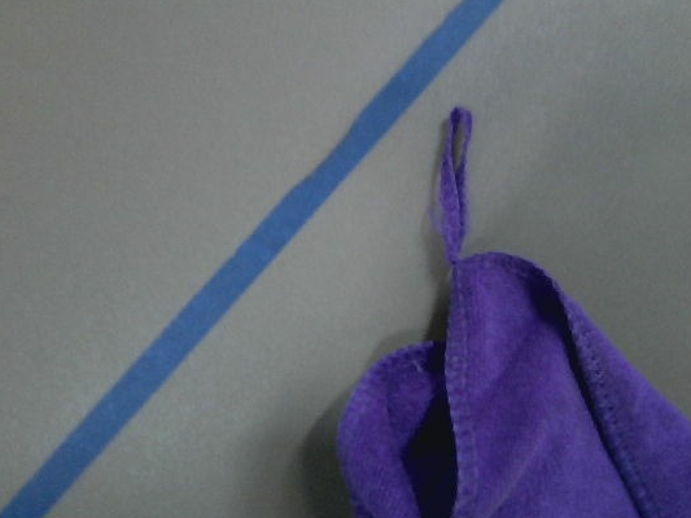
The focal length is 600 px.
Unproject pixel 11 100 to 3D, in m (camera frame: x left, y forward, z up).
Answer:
(0.099, 0.181, 0.047)

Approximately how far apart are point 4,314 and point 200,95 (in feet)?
0.281

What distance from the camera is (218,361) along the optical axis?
0.180 metres

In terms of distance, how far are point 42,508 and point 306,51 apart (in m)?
0.156

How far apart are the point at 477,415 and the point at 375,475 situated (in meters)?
0.036

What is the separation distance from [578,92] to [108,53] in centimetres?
14.8

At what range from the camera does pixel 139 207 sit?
18.1 cm

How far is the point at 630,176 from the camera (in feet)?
0.630

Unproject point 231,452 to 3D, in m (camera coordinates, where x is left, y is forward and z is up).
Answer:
(0.034, 0.179, -0.057)

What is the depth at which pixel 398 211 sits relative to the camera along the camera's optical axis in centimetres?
18.6

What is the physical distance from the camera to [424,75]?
189 millimetres

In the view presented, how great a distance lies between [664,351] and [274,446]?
127mm

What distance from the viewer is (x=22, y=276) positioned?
17.8 cm

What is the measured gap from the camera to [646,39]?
0.195 meters

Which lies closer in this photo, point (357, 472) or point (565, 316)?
point (357, 472)

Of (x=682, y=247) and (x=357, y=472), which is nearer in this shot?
(x=357, y=472)

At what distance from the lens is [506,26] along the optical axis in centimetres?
19.2

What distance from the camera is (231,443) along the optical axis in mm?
179

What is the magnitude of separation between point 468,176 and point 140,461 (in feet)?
0.429

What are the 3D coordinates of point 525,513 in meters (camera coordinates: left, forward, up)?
(-0.052, 0.171, -0.073)

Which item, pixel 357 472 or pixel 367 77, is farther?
pixel 367 77
